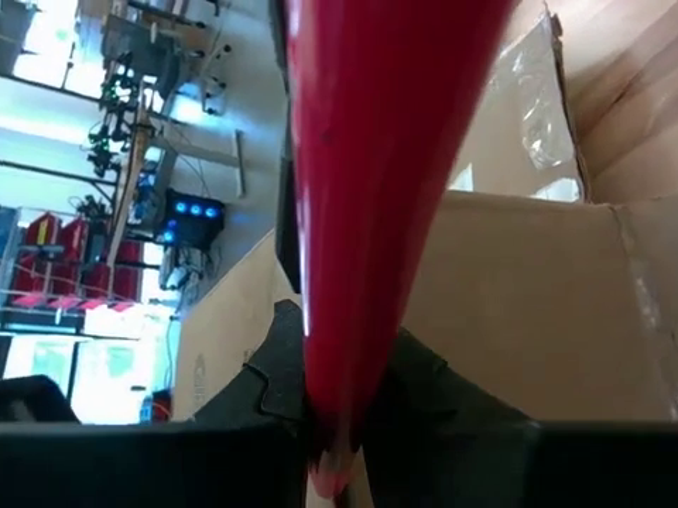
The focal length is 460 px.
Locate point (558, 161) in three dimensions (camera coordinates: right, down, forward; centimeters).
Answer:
(11.4, -4.9, 25.3)

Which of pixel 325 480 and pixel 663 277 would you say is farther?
pixel 663 277

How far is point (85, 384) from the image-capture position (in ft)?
11.18

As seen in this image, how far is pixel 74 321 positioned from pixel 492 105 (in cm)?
394.2

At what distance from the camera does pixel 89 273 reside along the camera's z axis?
3370 mm

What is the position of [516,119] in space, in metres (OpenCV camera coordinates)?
(0.103, -0.079, 0.280)

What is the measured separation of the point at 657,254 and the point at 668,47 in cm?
9.3

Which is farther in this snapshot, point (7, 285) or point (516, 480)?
point (7, 285)

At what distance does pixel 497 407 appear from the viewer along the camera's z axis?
0.211ft

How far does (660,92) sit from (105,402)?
3.98 meters

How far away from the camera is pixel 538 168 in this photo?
263mm

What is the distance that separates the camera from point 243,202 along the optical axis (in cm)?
321.4

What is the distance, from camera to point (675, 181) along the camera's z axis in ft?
0.68

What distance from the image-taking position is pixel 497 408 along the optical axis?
0.06m

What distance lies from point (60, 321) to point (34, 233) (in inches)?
28.40

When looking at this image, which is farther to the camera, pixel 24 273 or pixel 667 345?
pixel 24 273

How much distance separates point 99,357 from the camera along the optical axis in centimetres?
349.4
